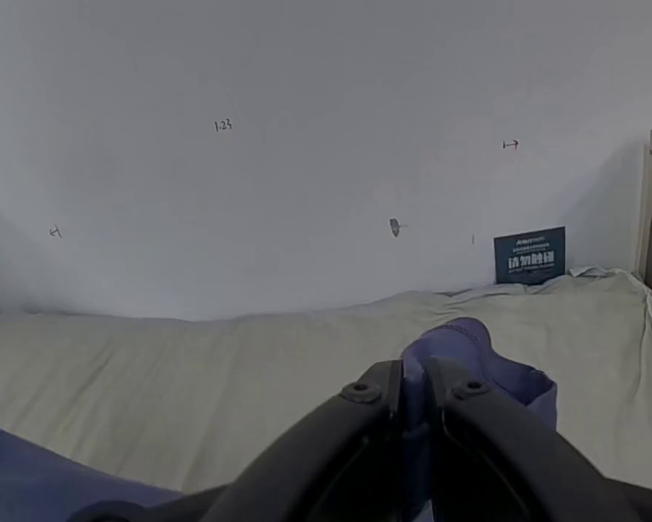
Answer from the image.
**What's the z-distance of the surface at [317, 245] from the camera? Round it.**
Its depth is about 95 cm.

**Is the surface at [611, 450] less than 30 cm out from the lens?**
No

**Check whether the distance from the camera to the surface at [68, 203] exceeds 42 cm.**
Yes

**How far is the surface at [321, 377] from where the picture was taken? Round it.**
That's 80 cm.

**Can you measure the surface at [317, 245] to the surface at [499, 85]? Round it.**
Straight line: 53 cm.

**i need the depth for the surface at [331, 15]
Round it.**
72 cm, roughly.

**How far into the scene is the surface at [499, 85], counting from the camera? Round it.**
Around 74 cm.

